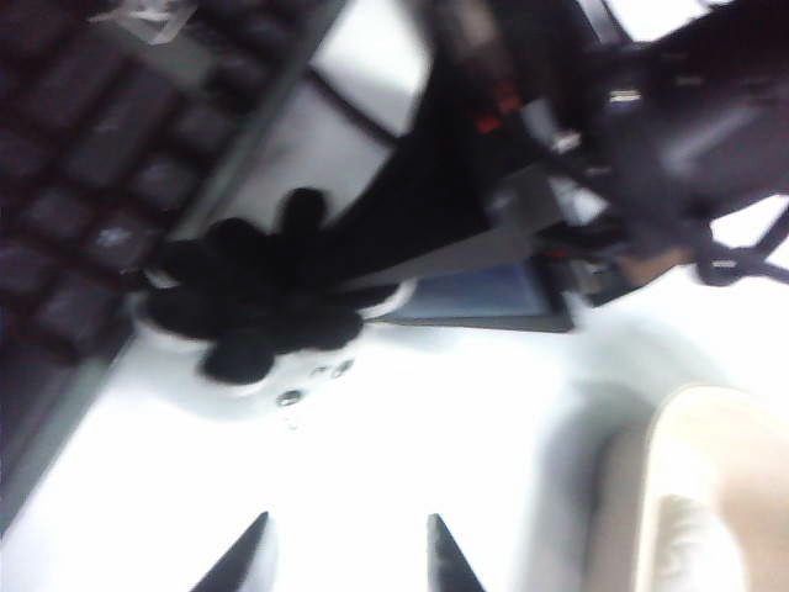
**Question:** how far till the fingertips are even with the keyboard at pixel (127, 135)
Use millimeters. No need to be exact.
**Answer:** about 114 mm

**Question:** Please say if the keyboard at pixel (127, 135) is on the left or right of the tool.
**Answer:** left

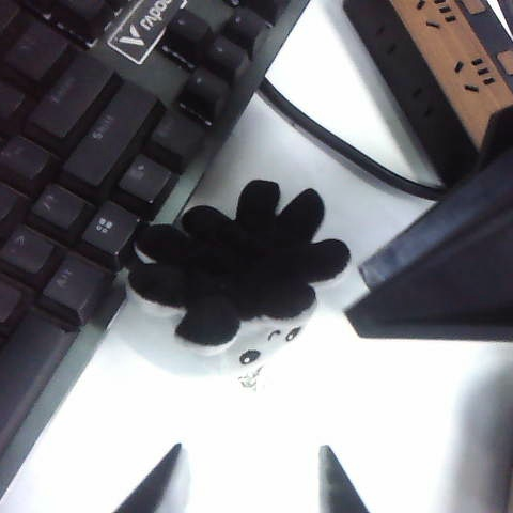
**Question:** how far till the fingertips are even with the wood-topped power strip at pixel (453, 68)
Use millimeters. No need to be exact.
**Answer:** about 216 mm

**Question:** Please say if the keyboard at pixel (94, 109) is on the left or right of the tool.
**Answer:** left

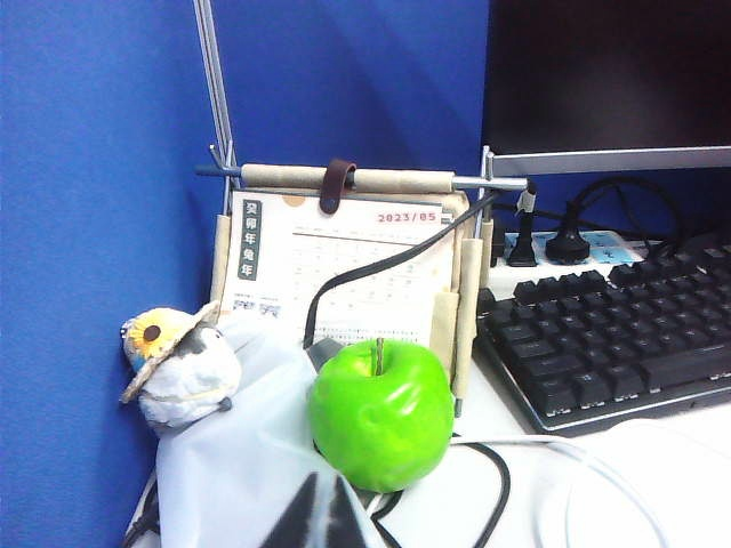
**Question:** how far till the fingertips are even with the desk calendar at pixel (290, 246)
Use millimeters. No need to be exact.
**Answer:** about 272 mm

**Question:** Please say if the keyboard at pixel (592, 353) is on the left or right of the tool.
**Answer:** right

